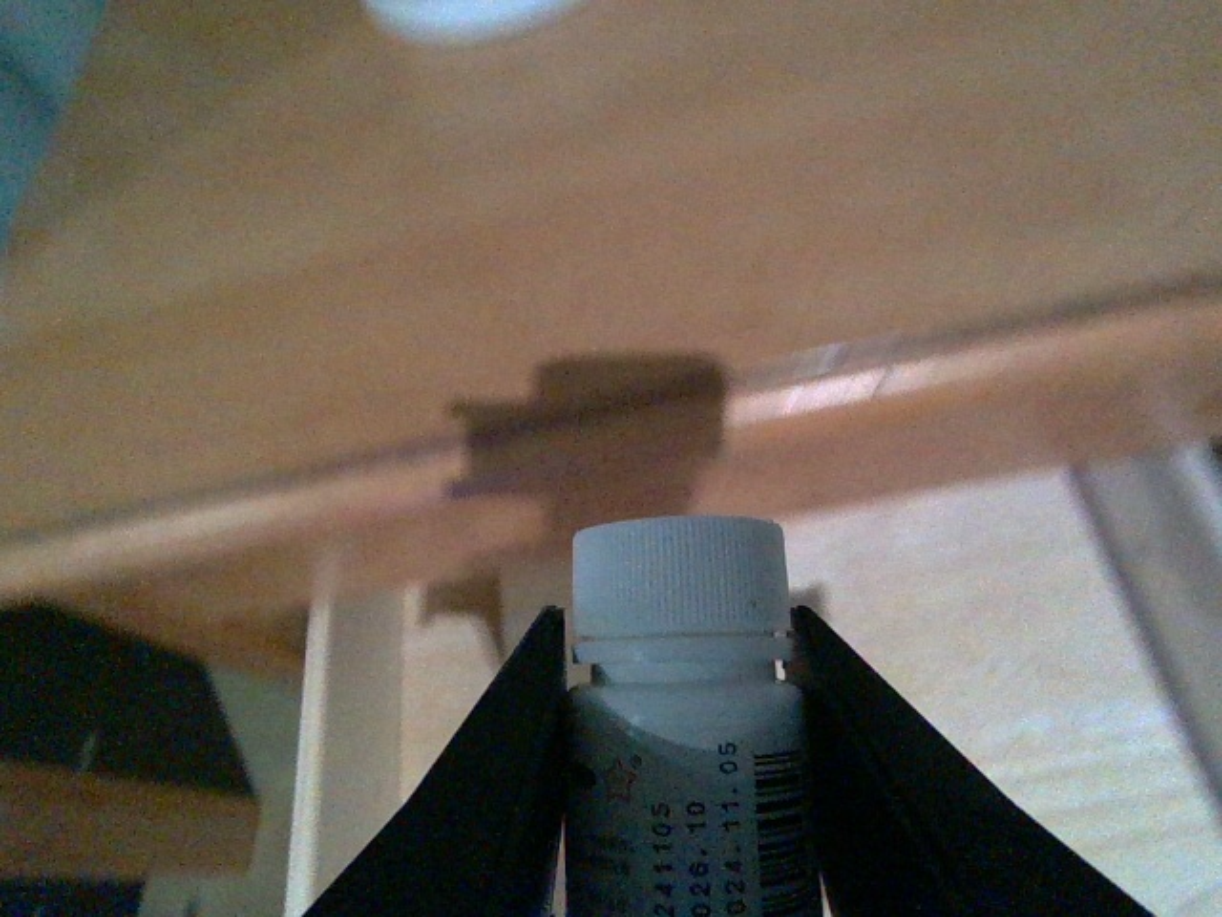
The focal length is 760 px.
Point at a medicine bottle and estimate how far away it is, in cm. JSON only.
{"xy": [684, 822], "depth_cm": 7.4}
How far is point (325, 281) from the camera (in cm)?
23.1
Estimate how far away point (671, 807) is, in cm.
7.5
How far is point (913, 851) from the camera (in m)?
0.066
